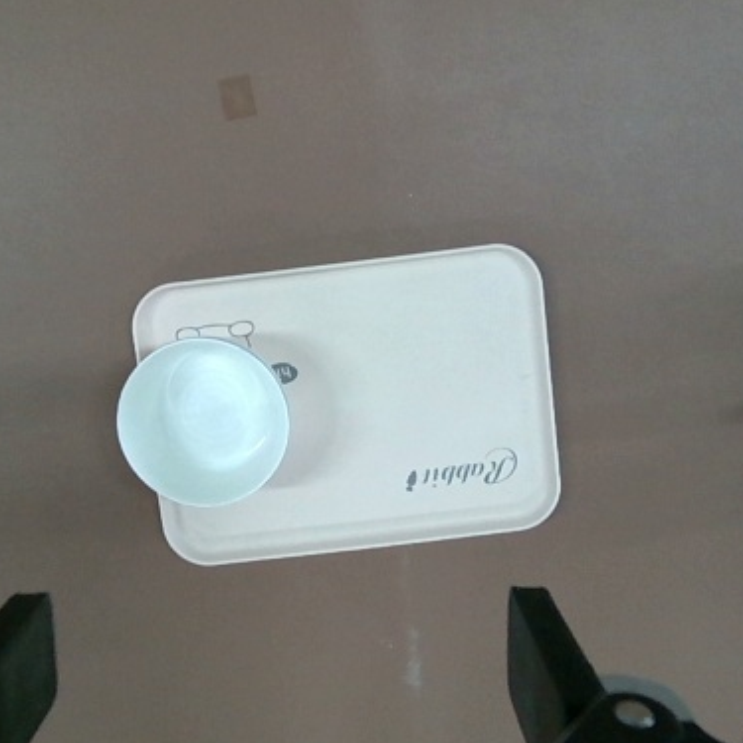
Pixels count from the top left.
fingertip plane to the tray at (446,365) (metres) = 0.42
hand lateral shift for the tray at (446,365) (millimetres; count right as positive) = 95
